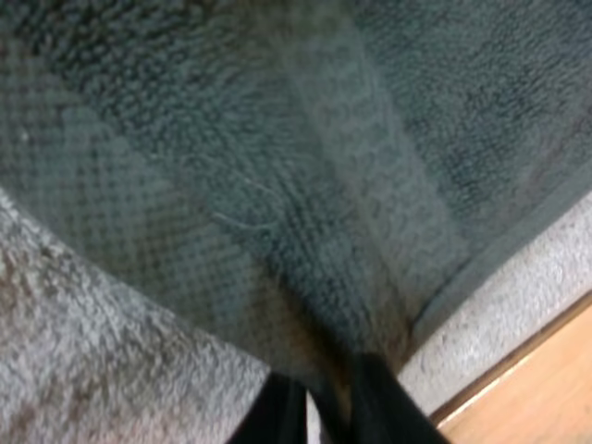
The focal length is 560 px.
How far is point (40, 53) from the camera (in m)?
0.079
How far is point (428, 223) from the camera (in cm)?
11.9
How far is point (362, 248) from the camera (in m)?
0.112
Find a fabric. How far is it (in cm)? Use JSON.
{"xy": [307, 175], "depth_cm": 10.1}
